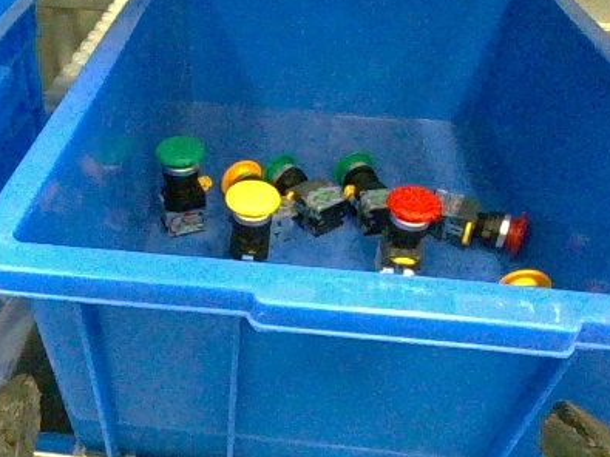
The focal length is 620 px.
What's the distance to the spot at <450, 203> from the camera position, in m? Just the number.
0.555

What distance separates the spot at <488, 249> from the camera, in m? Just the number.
0.549

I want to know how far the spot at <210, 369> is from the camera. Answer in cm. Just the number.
28.1

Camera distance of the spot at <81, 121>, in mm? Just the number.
318

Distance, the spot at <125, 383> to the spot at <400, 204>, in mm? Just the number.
255

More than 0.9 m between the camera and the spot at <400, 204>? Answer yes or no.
no

